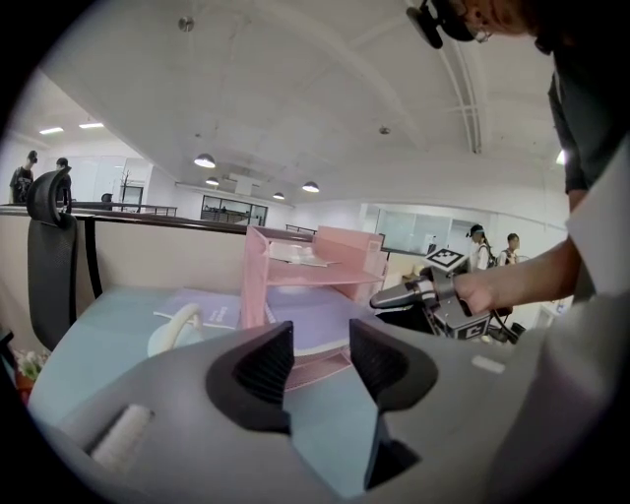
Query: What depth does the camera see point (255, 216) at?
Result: 6.15 meters
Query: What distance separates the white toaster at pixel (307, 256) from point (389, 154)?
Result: not in frame
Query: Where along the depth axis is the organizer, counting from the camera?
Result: 0.46 meters
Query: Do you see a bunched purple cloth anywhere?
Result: no
